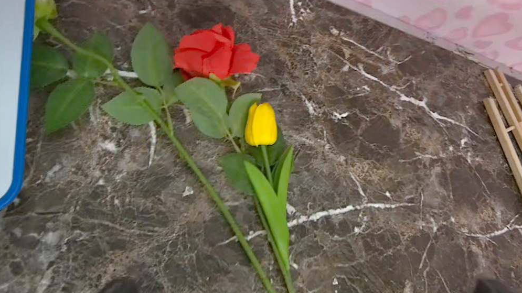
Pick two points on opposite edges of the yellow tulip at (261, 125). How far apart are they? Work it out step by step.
True span ≈ 4.2 cm
Opposite edges: (261, 104), (261, 145)
Span in pixels = 145 - 104 = 41 px
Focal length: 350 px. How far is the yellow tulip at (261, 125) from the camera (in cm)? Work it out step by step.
Distance from the camera = focal length × true span / span in pixels = 350 × 4.2 / 41 = 35.9 cm
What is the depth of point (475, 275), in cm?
50.6
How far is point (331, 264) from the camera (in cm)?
40.1
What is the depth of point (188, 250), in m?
0.333
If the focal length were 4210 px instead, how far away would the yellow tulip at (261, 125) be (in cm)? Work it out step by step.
Distance from the camera = focal length × true span / span in pixels = 4210 × 4.2 / 41 = 431.3 cm
